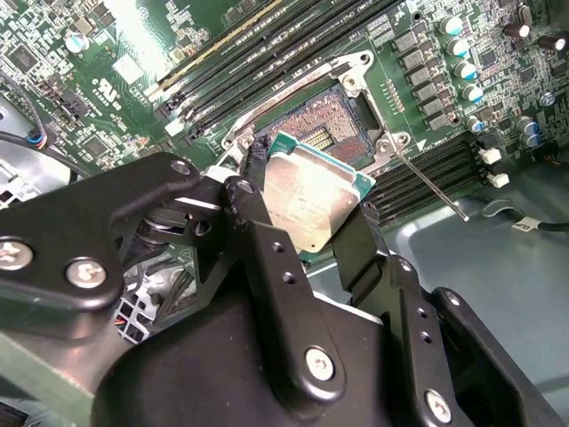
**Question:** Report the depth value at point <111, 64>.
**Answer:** 19.6 cm

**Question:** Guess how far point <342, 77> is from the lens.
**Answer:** 19.5 cm

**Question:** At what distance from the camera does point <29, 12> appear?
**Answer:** 18.2 cm

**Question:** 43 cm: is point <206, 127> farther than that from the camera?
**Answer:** no

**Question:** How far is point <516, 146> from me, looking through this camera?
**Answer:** 22.3 cm

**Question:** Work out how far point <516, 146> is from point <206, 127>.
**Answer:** 19.7 cm

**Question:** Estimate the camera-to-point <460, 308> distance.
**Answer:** 11.0 cm

